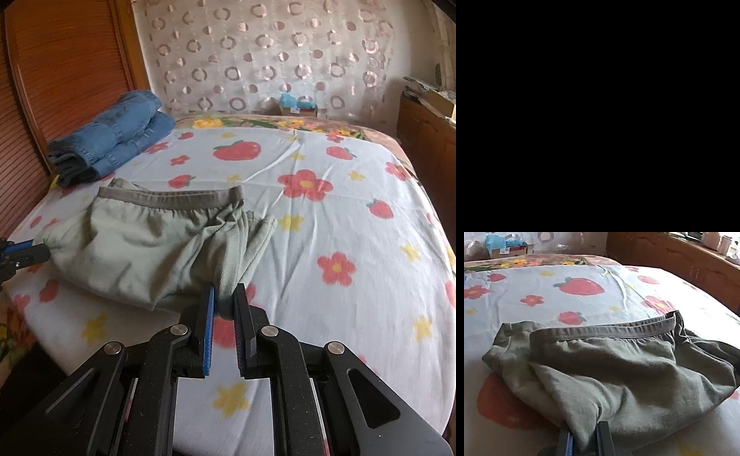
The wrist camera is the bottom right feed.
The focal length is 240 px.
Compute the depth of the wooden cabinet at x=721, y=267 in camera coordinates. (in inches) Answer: 50.7 in
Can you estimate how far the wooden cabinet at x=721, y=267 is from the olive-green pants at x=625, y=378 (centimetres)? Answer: 144.0 cm
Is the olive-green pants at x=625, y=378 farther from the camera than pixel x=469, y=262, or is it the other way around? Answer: pixel x=469, y=262
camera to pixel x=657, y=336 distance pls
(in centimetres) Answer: 21.0 cm
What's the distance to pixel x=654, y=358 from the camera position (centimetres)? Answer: 17.1 cm
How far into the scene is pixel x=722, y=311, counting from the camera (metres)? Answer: 0.427 m
